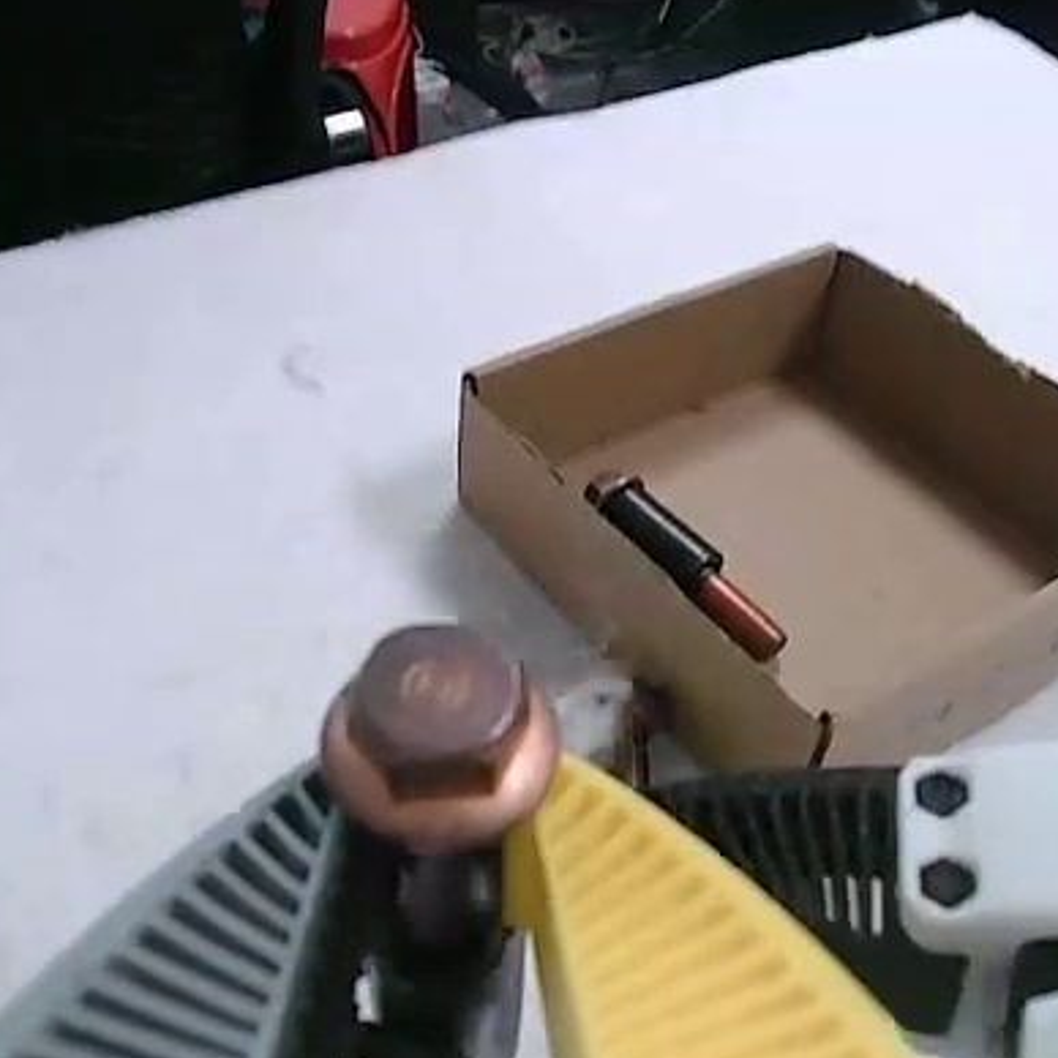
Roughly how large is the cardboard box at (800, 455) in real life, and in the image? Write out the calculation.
Actual span: about 19.1 cm
Edge pixels: (657, 303), (1027, 696)
Span in the image = sqrt((1027 - 657)^2 + (696 - 303)^2) = 540 px
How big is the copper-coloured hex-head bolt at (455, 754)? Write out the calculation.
Actual span: about 2.0 cm
Edge pixels: (354, 678), (531, 811)
Span in the image = sqrt((531 - 354)^2 + (811 - 678)^2) = 221 px
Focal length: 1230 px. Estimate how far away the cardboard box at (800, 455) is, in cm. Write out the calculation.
Distance = focal length * actual span / span in the image = 1230 * 19.1 / 540 = 43.5 cm
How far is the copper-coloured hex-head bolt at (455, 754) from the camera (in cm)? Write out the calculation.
Distance = focal length * actual span / span in the image = 1230 * 2.0 / 221 = 11.1 cm
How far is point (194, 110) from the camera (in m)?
0.832
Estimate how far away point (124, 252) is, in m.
0.544
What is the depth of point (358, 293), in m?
0.531
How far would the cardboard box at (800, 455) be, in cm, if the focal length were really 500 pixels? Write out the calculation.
Distance = focal length * actual span / span in the image = 500 * 19.1 / 540 = 17.7 cm
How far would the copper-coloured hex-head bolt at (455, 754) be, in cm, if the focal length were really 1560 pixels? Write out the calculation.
Distance = focal length * actual span / span in the image = 1560 * 2.0 / 221 = 14.1 cm
